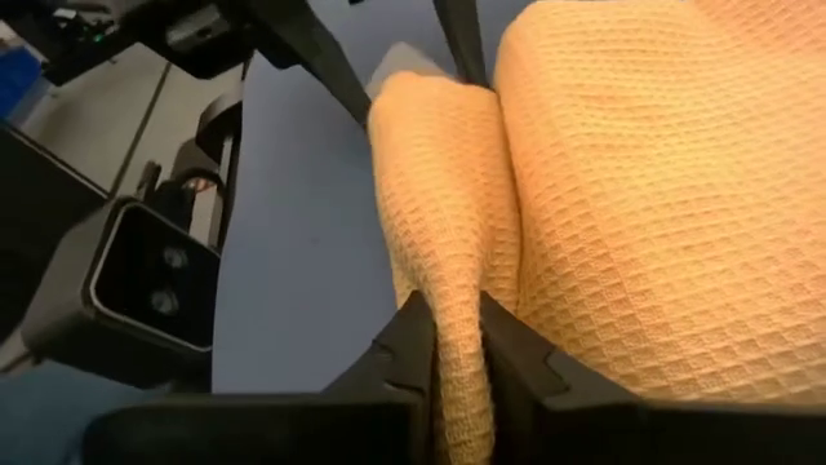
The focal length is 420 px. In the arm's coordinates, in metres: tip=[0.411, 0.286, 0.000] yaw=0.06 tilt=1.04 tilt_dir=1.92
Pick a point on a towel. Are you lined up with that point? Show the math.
Towel: pixel (451, 258)
Where the gripper would land if it went straight down: (454, 305)
Gap right in the picture ~ 0.007 m
Gap up in the picture ~ 0.001 m
Picture right, in the arm's axes = (cos(yaw), sin(yaw)) = (cos(0.06), sin(0.06)) = (0.998, 0.060)
Picture up, in the arm's axes = (-sin(yaw), cos(yaw)) = (-0.060, 0.998)
Move = gap right * picture right + gap up * picture up = 0.007 * (0.998, 0.060) + 0.001 * (-0.060, 0.998) = (0.007, 0.001) m
Target = tip + move = (0.411, 0.286) + (0.007, 0.001) = (0.418, 0.287) m
Distance to move = sqrt(0.007**2 + 0.001**2) = 0.007 m
Lined up (within 0.02 m)? 0.007 < 0.02, so yes
